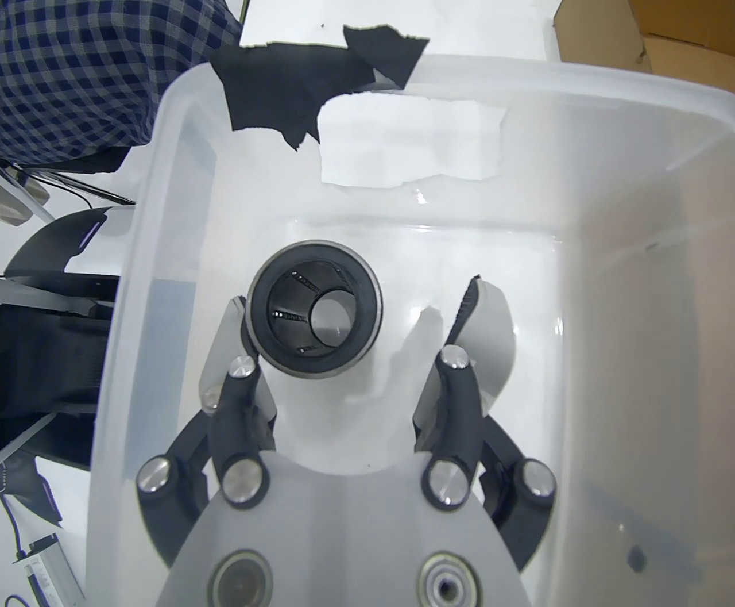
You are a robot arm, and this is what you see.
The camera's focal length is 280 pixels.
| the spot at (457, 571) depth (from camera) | 4.4 cm |
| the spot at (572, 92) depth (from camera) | 7.6 cm |
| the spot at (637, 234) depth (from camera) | 11.0 cm |
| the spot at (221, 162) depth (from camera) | 11.4 cm |
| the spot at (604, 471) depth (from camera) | 11.6 cm |
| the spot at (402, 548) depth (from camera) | 4.8 cm |
